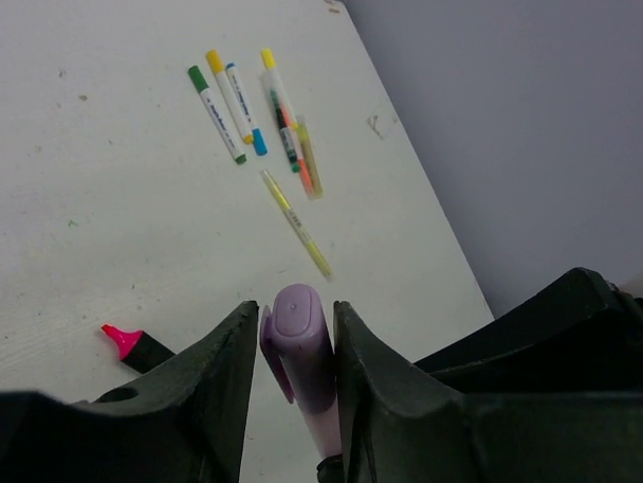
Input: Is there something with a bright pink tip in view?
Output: Yes, there is a black marker-like object with a bright pink tip.
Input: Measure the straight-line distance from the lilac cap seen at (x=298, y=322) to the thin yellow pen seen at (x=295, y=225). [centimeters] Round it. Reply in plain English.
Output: My estimate is 36 cm.
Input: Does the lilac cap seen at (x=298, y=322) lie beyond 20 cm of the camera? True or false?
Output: false
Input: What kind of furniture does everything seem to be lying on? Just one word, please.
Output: Table
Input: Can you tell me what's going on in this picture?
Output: A black gripper is holding a light purple pen or marker above a white surface where several colorful pens and markers are scattered.
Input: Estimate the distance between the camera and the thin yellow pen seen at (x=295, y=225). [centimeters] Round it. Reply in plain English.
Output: Maybe 49 cm.
